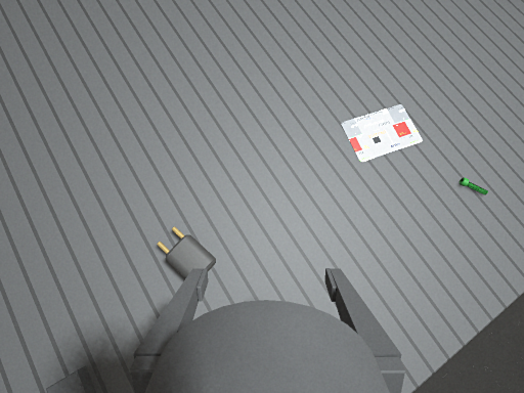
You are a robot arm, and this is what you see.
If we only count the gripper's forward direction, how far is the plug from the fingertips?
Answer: 100 mm.
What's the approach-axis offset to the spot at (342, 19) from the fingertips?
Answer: 319 mm.
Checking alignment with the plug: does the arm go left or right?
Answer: Left.
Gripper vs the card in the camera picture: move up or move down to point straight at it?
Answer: Up.
